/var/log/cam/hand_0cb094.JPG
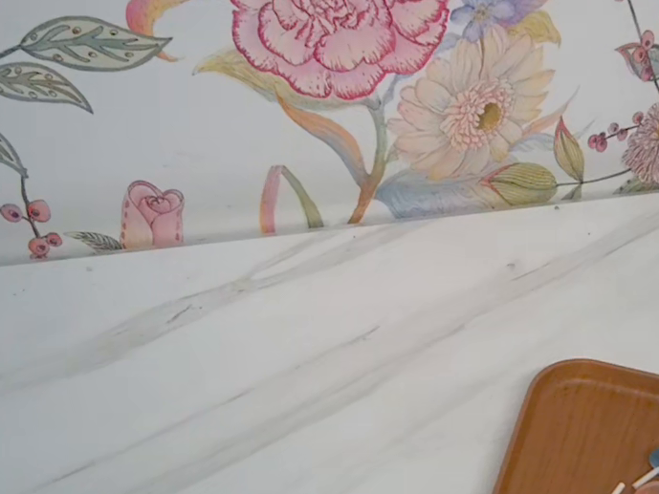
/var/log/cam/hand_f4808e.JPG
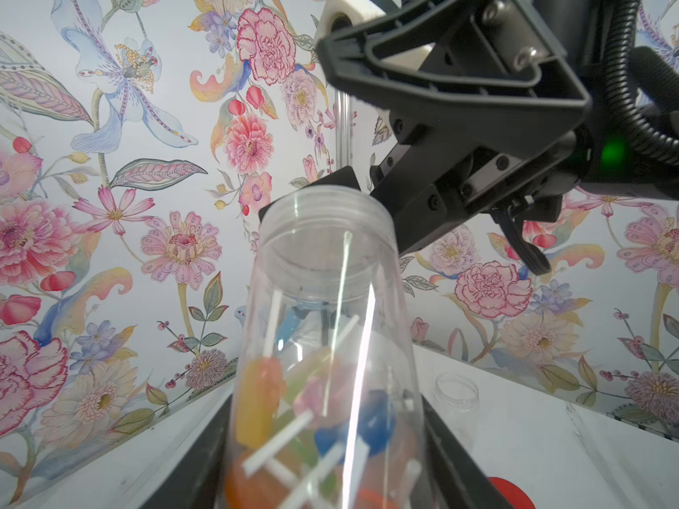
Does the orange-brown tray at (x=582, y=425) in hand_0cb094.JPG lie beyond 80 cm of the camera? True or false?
False
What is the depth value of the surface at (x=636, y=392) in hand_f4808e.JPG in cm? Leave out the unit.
57.4
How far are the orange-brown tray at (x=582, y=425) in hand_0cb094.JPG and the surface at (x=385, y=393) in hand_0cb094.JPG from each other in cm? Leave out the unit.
11.8
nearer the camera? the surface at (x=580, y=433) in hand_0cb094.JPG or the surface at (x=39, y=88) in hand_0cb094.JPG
surface at (x=580, y=433) in hand_0cb094.JPG
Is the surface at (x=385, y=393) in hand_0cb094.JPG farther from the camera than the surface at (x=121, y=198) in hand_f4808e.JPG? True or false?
False
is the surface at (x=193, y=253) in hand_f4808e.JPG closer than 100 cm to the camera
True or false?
True
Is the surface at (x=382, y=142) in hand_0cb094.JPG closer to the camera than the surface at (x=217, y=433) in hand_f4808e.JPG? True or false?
False
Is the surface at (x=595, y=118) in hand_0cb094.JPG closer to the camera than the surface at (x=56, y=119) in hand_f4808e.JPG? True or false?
False
